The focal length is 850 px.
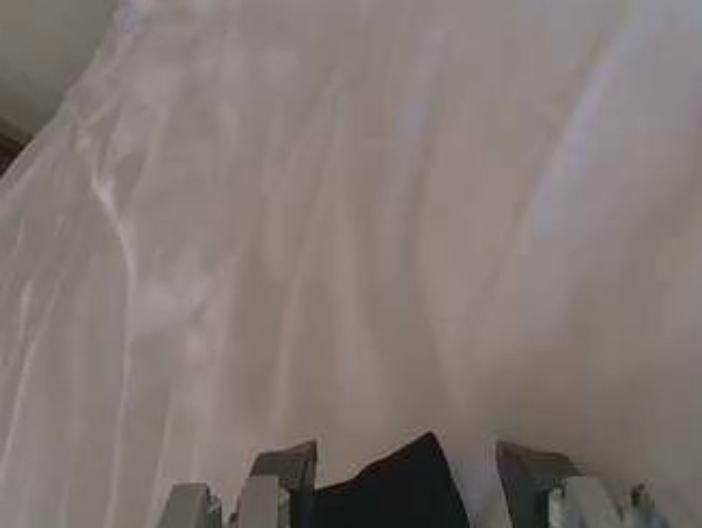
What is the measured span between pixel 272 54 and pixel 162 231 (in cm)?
12.3

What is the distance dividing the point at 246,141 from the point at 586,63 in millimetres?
249

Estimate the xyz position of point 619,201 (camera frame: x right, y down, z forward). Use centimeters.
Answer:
(6.7, -1.5, 20.8)

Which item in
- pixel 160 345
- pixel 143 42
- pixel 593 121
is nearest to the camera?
pixel 593 121

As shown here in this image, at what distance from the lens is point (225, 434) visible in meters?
0.325

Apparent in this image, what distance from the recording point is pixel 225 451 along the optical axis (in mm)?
319

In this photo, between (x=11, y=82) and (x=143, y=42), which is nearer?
(x=143, y=42)

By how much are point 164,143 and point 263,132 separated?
165 mm

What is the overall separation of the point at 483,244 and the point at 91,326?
1.236ft

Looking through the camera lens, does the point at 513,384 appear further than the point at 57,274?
No

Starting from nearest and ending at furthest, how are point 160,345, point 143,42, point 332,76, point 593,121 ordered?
point 593,121 < point 332,76 < point 160,345 < point 143,42

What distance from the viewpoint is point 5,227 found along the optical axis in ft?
3.709

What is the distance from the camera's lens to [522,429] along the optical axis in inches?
7.85

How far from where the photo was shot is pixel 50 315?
2.112 feet

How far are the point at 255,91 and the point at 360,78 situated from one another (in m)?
0.141

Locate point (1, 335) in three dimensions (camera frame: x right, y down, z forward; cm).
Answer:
(-31.5, 6.4, 76.2)

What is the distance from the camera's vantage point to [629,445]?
0.172 m

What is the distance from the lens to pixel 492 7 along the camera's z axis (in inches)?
11.99

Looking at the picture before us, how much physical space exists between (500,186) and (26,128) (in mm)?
3272

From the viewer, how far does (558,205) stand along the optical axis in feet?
0.739

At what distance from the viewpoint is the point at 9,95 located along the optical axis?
3173 millimetres

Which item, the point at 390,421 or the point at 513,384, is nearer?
the point at 513,384

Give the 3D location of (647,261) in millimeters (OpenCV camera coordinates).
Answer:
(68, 0, 192)
